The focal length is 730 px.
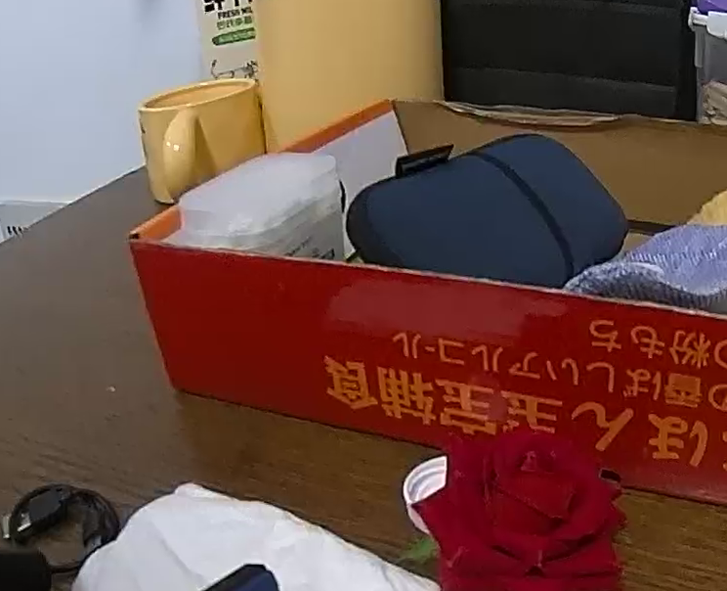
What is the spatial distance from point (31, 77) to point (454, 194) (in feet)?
3.56

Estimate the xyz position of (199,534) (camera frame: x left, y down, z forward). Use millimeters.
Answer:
(52, 70, 209)

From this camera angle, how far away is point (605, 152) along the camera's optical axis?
39.8 cm

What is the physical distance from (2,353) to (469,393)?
0.28 meters

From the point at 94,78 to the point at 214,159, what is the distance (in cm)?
61.9

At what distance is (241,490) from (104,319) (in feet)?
0.60

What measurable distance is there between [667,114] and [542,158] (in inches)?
10.25

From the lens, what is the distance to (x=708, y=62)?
1.522 ft

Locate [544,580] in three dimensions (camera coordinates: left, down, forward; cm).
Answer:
(-4.6, 7.4, 17.5)

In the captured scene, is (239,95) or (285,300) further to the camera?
(239,95)

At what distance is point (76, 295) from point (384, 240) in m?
0.26

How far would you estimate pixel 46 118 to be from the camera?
112.4cm

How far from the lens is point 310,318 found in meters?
0.25

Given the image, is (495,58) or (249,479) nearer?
(249,479)

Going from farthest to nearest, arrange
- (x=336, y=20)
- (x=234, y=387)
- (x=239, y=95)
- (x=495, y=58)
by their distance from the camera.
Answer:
(x=495, y=58)
(x=239, y=95)
(x=336, y=20)
(x=234, y=387)

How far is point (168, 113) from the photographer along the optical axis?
1.683ft

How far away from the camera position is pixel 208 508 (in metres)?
0.22

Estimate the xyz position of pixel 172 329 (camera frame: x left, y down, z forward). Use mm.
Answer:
(78, 12, 290)

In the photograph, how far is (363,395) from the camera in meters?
0.25

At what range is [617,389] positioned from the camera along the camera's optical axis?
202mm

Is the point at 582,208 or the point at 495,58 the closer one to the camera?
the point at 582,208

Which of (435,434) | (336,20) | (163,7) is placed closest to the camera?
(435,434)

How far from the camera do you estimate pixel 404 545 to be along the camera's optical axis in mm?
214
